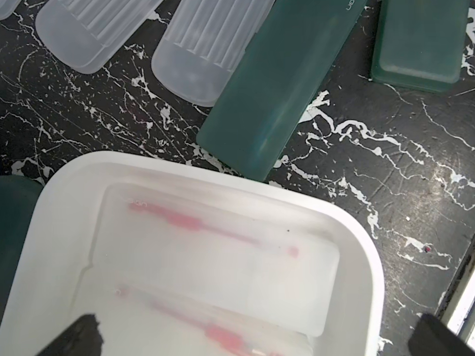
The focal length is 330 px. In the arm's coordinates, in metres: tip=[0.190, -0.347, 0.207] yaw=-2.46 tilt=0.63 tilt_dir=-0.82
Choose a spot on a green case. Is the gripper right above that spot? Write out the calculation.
Green case: at (296, 43)
Going straight down, the gripper lands at: (270, 251)
Gap right in the picture ≈ 0.024 m
Gap up in the picture ≈ 0.165 m
Picture right, in the arm's axes = (cos(yaw), sin(yaw)) = (cos(-2.46), sin(-2.46)) = (-0.777, -0.630)
Picture up, in the arm's axes = (-sin(yaw), cos(yaw)) = (0.630, -0.777)
Move = gap right × picture right + gap up × picture up = 0.024 × (-0.777, -0.630) + 0.165 × (0.630, -0.777) = (0.085, -0.143) m
Goal = tip + move = (0.190, -0.347) + (0.085, -0.143) = (0.275, -0.490) m
Length of the move = √(0.085² + (-0.143)²) = 0.166 m
Lined up (within 0.02 m)? 0.166 ≥ 0.02, so no
